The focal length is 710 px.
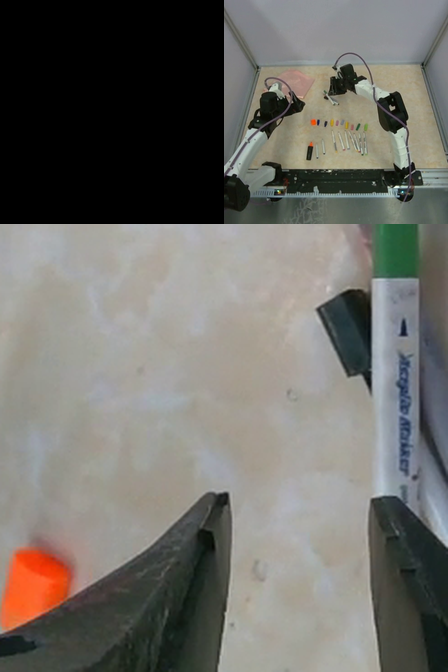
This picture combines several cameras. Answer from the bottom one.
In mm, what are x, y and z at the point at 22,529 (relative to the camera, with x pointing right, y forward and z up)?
(-83, 313, -34)

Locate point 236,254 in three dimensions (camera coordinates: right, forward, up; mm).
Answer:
(4, 230, 63)

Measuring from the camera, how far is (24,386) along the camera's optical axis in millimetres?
299

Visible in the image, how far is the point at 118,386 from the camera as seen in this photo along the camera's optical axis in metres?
0.269

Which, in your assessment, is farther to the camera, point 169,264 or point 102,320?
point 102,320

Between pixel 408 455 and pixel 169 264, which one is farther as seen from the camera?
pixel 169 264

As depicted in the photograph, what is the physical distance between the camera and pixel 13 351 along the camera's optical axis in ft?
0.984

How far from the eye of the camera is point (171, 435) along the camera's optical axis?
0.258 meters

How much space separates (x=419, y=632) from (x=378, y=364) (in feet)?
0.377

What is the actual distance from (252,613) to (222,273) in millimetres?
116

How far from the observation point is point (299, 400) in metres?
0.225

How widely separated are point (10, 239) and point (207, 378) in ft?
0.360

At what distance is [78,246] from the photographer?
0.884 feet

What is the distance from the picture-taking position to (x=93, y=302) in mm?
270

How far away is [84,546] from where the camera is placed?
0.294m

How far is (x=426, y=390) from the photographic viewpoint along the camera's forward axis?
0.189 metres

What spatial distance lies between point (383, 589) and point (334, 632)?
0.121m

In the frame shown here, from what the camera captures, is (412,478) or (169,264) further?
(169,264)

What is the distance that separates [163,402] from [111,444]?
0.102 feet

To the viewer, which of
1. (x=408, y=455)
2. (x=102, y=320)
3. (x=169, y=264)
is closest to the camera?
(x=408, y=455)

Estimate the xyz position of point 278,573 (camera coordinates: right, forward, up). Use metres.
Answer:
(0.019, 0.241, -0.042)

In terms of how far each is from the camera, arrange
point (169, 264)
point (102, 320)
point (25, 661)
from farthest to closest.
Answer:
point (102, 320), point (169, 264), point (25, 661)

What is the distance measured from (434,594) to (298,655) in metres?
0.162
